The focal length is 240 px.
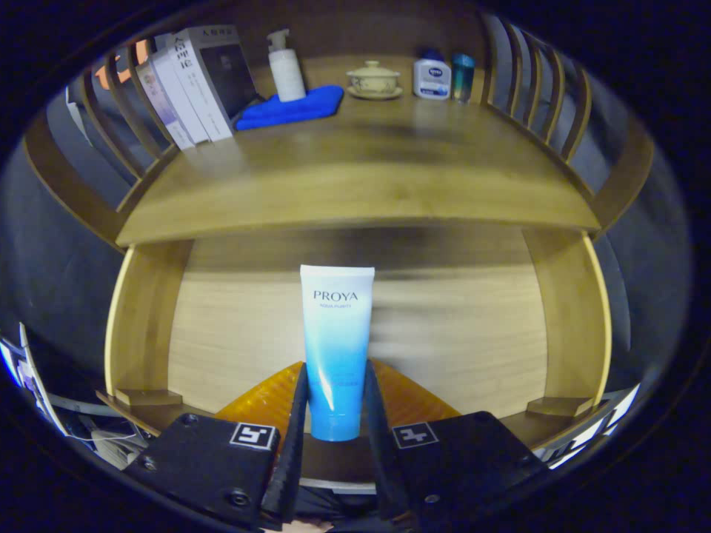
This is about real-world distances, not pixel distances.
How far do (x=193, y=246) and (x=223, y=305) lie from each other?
0.131m

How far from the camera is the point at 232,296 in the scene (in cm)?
26.1

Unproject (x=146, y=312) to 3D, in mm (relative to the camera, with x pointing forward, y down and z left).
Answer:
(196, 63, 249)

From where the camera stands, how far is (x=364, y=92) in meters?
0.267

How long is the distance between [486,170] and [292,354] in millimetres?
284

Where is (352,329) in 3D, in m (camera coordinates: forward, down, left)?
(0.118, 0.037, 0.001)

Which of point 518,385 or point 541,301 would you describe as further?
point 541,301

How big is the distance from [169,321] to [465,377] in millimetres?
368

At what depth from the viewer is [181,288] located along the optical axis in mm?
270

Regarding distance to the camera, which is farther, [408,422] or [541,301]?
[541,301]

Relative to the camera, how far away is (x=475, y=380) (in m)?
0.198

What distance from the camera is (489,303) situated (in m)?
0.237

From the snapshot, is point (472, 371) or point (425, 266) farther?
point (425, 266)

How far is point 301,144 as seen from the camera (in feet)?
0.691

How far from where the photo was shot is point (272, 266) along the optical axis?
0.278 metres

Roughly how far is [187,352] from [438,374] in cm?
29.4

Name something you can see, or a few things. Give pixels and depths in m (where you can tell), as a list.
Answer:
- lidded ceramic cup (374, 78)
- wooden countertop (363, 178): 0.174 m
- white-to-blue cosmetic tube (336, 348): 0.117 m
- blue jar (462, 75)
- pulled-open wooden drawer (451, 333): 0.226 m
- small white bottle (431, 78)

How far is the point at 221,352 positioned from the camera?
0.227 meters
